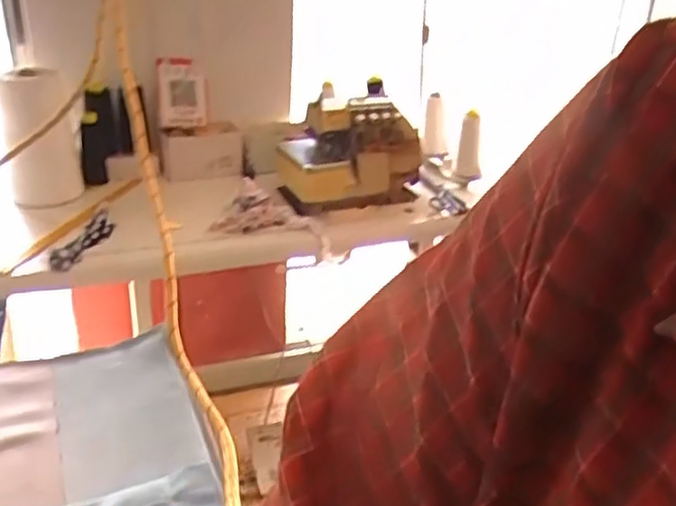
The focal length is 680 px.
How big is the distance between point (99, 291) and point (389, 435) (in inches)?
45.80

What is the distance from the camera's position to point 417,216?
5.307 feet

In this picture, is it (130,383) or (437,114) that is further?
(437,114)

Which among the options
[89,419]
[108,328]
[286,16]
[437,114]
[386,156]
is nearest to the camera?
[89,419]

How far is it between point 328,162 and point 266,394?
0.817m

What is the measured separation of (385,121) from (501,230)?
4.660ft

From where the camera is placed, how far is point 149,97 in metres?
1.687

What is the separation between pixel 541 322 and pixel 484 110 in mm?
1630

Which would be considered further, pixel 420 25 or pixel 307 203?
pixel 420 25

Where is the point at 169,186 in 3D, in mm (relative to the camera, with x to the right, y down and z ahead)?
(-438, -173, 1780)

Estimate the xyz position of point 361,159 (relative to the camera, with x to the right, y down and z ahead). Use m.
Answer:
(0.052, -0.212, 1.554)

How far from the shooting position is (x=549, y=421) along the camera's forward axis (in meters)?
0.227

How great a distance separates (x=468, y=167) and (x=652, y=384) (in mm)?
1664

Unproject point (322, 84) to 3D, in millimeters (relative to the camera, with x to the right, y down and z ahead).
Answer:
(-44, -471, 1913)

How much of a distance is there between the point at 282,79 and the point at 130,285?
51.15 inches

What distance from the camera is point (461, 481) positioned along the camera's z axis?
25.6 cm

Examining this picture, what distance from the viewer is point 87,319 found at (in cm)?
140.8

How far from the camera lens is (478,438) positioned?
0.249 metres

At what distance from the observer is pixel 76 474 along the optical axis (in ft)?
2.374

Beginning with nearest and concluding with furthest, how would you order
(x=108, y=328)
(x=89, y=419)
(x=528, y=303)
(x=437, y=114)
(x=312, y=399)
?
(x=528, y=303) → (x=312, y=399) → (x=89, y=419) → (x=108, y=328) → (x=437, y=114)

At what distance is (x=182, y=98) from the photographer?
6.096 feet

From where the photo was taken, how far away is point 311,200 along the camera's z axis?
1.558 meters
